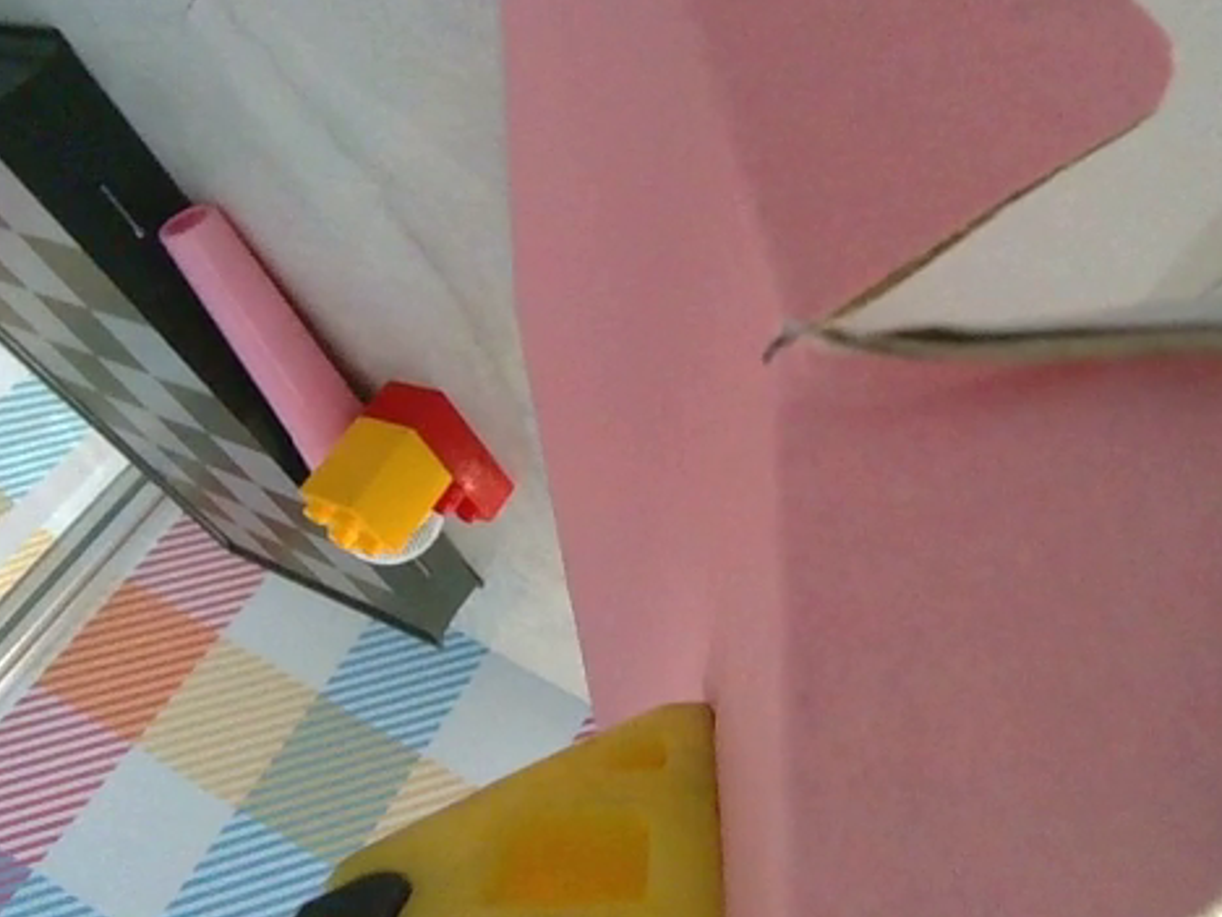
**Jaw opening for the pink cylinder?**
about 2.7 cm

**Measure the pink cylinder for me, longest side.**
about 10.3 cm

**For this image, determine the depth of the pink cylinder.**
about 40.0 cm

